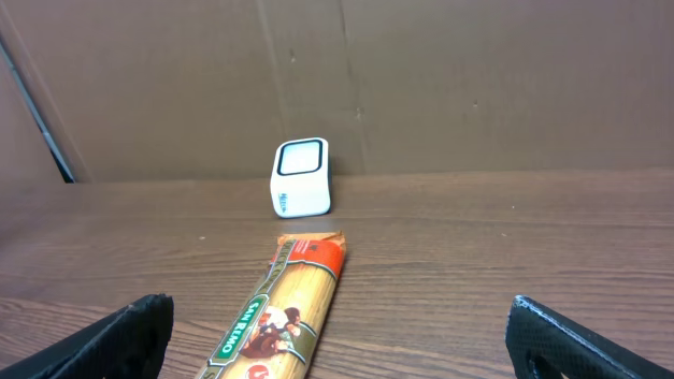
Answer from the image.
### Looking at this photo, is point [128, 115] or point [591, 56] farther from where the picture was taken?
point [128, 115]

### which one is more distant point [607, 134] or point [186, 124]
point [186, 124]

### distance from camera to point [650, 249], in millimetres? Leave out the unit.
364

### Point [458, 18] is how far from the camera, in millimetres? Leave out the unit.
508

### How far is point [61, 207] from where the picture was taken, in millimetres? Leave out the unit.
752

